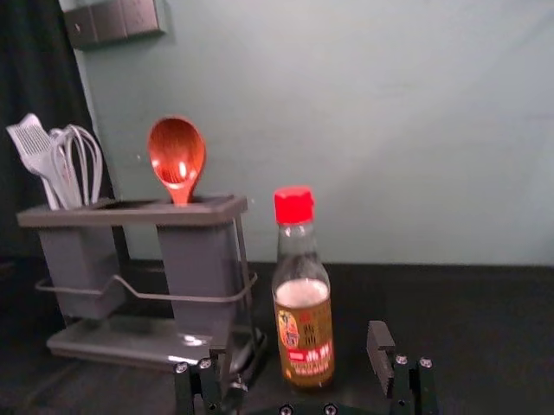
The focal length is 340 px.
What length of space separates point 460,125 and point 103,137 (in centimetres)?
92.1

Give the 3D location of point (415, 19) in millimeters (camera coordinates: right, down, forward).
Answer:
(290, -395, 705)

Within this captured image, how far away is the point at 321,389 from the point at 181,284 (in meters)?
0.156

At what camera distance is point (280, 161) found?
2.816ft

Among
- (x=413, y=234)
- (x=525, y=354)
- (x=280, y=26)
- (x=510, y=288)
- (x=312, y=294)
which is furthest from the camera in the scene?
(x=413, y=234)

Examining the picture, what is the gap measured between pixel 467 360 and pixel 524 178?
23.51 inches

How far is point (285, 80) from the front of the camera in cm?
79.9

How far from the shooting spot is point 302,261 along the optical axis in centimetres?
26.7

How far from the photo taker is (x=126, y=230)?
3.413 ft

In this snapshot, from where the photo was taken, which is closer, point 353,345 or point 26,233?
point 353,345

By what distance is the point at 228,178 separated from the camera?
2.977ft

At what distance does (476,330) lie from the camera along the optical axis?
0.360 m

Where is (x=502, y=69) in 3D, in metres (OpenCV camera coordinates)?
(0.466, -0.287, 0.697)

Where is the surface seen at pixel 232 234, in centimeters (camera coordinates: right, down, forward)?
(-4.1, 2.4, 31.4)

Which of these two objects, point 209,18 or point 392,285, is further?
point 209,18

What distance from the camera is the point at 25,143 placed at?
33.2 cm

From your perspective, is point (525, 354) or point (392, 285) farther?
point (392, 285)

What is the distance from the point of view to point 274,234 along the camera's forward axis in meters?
0.924

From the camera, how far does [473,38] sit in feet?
2.271

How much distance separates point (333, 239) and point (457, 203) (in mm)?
305

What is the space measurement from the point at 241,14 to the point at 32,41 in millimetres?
521

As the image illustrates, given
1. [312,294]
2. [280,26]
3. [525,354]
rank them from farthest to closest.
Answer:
[280,26] → [525,354] → [312,294]

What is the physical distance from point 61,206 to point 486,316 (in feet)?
1.591
